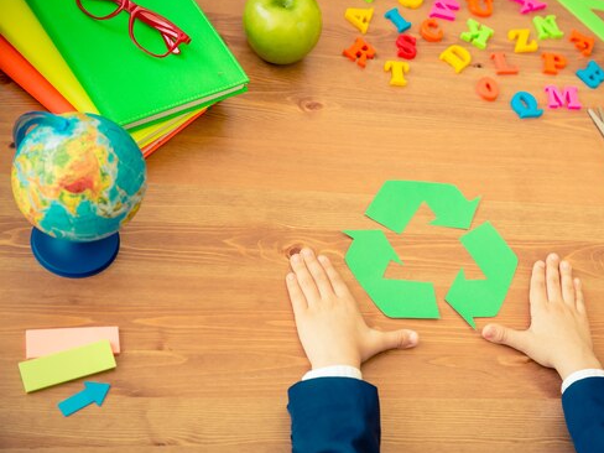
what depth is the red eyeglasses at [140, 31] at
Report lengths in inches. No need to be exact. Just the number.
41

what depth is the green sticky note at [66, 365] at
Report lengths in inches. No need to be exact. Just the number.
36

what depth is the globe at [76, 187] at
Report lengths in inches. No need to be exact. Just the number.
33

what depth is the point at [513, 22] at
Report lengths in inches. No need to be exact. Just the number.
48

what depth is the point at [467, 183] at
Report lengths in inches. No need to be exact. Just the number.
43

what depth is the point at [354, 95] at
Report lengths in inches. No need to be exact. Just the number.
44

